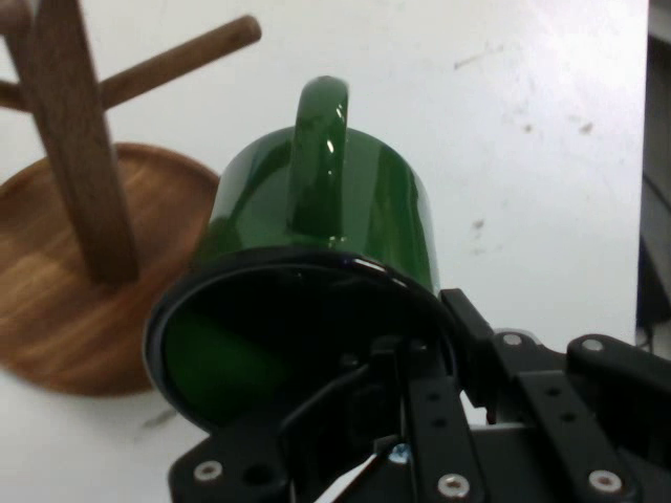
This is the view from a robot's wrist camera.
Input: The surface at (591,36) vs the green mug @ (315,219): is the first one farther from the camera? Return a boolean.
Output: true
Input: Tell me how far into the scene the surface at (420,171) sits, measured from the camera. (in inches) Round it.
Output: about 16 inches
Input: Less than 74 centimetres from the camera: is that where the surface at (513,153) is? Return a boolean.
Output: true
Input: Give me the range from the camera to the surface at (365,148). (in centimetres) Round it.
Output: about 20 centimetres
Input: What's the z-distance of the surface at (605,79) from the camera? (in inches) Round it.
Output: about 20 inches
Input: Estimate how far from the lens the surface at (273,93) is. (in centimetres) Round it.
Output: about 42 centimetres
